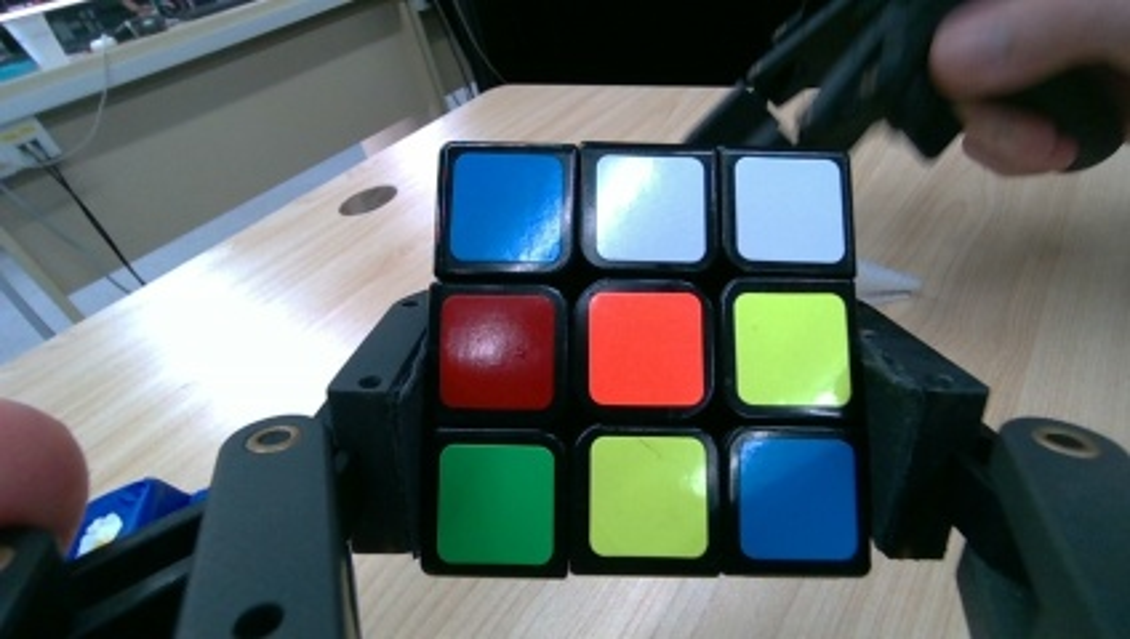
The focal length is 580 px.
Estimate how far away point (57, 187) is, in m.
1.204
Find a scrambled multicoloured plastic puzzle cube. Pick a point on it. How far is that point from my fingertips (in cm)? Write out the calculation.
Where the fingertips would meet: at (615, 329), depth ≈ 11.2 cm
Scrambled multicoloured plastic puzzle cube: at (646, 437), depth ≈ 8.0 cm
Forward = object depth − fingertip depth = 8.0 − 11.2 = -3.2 cm
Right of the fingertips ≈ 0.2 cm
Down from the fingertips ≈ 1.4 cm
Total distance = √(forward² + right² + down²) = √((-3.2)² + 0.2² + 1.4²) = 3.5 cm
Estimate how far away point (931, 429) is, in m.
0.070
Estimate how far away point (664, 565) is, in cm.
7.8
